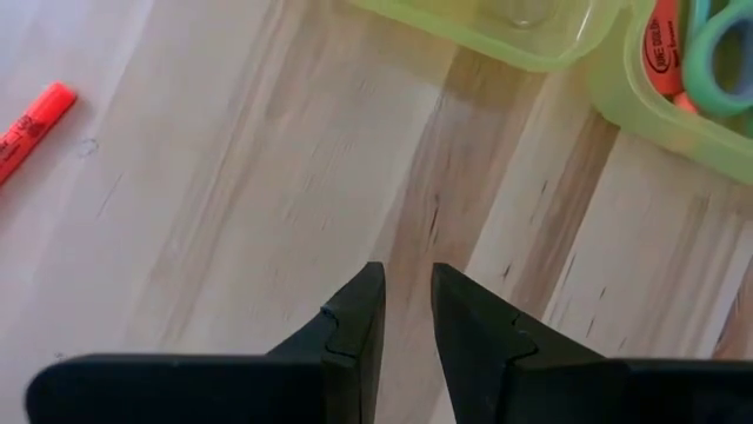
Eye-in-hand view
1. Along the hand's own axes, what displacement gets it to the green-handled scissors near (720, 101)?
right by 14.0 centimeters, up by 4.6 centimeters and forward by 7.7 centimeters
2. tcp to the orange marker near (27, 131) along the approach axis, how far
6.6 centimeters
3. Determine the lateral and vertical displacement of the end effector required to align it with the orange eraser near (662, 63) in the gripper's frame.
right by 12.3 centimeters and up by 6.2 centimeters
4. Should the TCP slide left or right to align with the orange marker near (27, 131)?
left
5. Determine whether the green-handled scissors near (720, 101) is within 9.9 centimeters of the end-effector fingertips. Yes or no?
no
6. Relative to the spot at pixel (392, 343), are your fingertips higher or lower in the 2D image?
higher
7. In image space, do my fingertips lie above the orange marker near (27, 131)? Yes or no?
no
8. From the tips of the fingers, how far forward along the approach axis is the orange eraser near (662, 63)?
9.5 centimeters
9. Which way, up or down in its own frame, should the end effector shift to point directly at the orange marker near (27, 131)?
up
